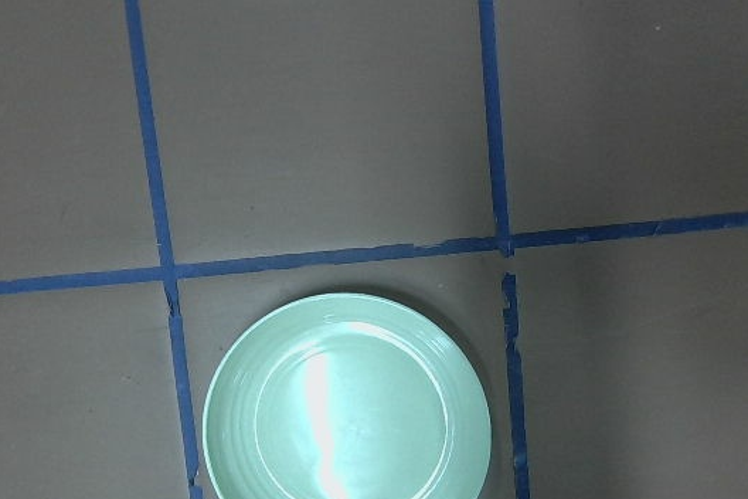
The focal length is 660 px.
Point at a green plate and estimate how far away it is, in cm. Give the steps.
Position in the image: (346, 428)
Edge pixels: (201, 435), (490, 435)
Apparent size = 490 − 201 = 289 px
True size ≈ 20.7 cm
Depth = focal length × true size ÷ apparent size = 660 × 20.7 ÷ 289 = 47.3 cm
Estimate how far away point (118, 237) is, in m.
0.476
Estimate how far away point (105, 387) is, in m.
0.490
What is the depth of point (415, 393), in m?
0.474
